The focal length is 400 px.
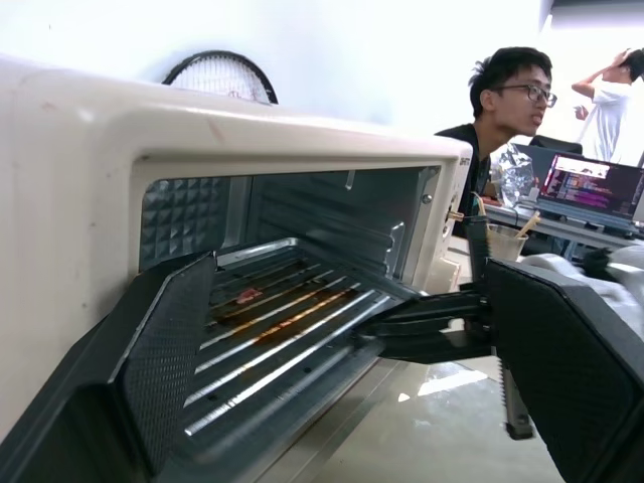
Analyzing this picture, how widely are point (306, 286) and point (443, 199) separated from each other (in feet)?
0.437

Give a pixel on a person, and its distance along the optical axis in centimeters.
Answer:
(503, 91), 95.6 centimeters

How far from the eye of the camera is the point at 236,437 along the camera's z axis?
0.552 feet

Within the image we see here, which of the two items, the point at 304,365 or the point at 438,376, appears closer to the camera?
the point at 304,365

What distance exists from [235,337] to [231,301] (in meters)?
0.051

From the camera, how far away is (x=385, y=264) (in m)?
0.363

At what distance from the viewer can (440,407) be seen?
12.40 inches

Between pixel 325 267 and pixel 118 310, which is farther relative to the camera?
pixel 325 267

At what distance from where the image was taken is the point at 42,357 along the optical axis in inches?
3.41

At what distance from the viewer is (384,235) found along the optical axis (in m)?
0.357

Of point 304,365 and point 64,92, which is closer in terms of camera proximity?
point 64,92

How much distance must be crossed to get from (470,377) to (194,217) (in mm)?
288

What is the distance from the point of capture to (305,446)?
0.618 feet

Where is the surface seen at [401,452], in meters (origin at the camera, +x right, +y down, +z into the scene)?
(0.053, 0.140, 0.264)

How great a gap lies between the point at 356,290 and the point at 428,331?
105 millimetres

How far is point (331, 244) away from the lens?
0.396 metres

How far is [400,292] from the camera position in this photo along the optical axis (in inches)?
13.70

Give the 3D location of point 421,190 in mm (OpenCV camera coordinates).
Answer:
(81, -43, 324)

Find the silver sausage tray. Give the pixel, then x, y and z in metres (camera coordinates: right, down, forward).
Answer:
(287, 317), at (-0.024, 0.051, 0.276)
